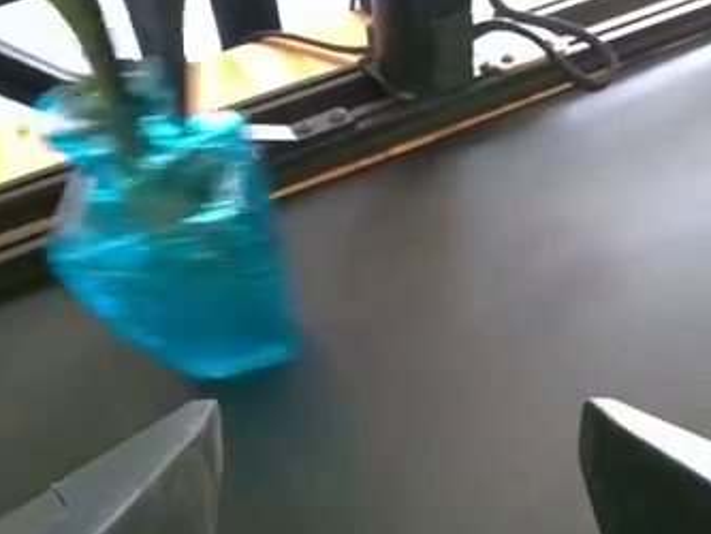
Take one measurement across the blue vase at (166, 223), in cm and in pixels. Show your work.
Physical size ≈ 7.8 cm
Opposite edges: (50, 247), (270, 203)
Apparent size = √((270 − 50)² + (247 − 203)²) = 224 px
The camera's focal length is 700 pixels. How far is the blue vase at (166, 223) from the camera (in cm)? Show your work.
Depth = focal length × physical size / apparent size = 700 × 7.8 / 224 = 24.4 cm
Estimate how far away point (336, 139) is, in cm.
39.3
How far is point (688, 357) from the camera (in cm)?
28.8
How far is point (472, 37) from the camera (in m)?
0.400
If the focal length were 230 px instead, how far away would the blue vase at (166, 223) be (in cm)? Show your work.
Depth = focal length × physical size / apparent size = 230 × 7.8 / 224 = 8.0 cm
